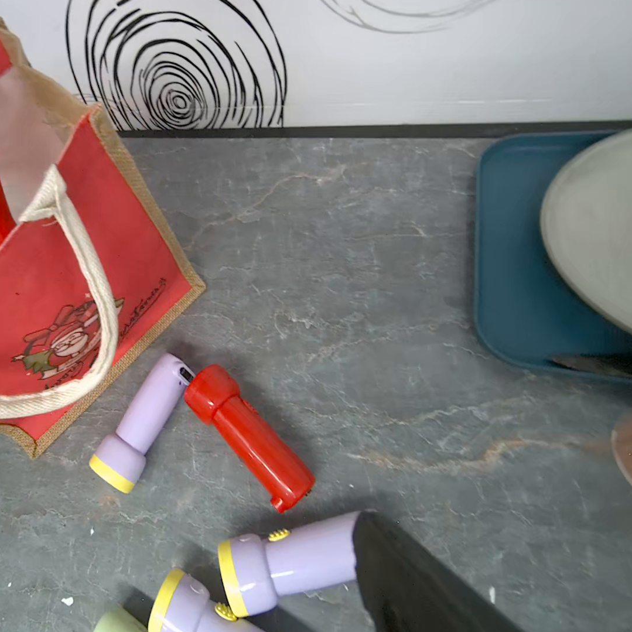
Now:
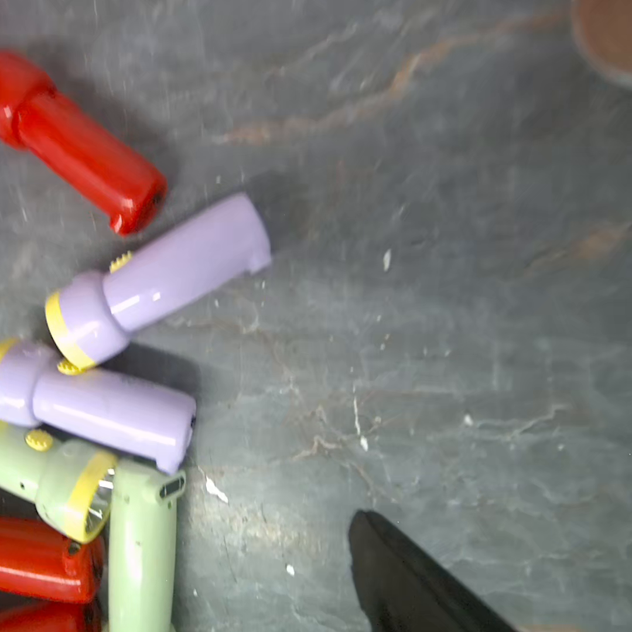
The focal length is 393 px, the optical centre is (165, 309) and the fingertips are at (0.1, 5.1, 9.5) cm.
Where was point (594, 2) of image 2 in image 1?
[626, 452]
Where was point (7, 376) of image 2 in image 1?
[179, 607]
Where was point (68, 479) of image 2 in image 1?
out of view
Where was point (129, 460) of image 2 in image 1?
out of view
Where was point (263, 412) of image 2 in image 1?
out of view
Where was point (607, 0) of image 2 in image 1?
out of view
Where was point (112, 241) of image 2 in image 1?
[261, 507]
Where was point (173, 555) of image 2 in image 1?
out of view
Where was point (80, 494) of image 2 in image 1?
out of view
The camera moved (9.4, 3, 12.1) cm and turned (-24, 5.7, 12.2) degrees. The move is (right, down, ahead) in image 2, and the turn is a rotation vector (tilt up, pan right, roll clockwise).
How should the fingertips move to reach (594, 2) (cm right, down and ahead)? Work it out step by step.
Same point in image 1: (626, 452)
Lens distortion: small, but non-square pixels can throw off triangulation
Estimated depth ≈ 16.7 cm
Right of the camera ≈ 18.3 cm
Down from the camera ≈ -12.2 cm
From the fingertips = (right, down, depth) − fingertips = (18.3, -12.2, 16.7) − (0.1, 5.1, 9.5) = (18.2, -17.3, 7.2) cm
Is that point where the fingertips would close? no
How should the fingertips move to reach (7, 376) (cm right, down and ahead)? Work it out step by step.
Same point in image 1: (179, 607)
Lens distortion: small
Without the rotation = (179, 607) rotated by (24, -5.7, -12.2) degrees = (176, 397)
Parallax in x = 176 − 7 = 169 px
Pixels from centre = 176 − 165 = 11 px
Depth = (focal length × move right − pixels from centre × move ahead) / parallax = (393 × 9.4 − 11 × 12.1) / 169 = (3694.2 − 133.1) / 169 = 3561.1 / 169 = 21.1 cm
Right of the camera ≈ -8.4 cm
Down from the camera ≈ 3.4 cm
From the fingertips = (right, down, depth) − fingertips = (-8.4, 3.4, 21.1) − (0.1, 5.1, 9.5) = (-8.5, -1.7, 11.6) cm
Is that point where the fingertips would close? no
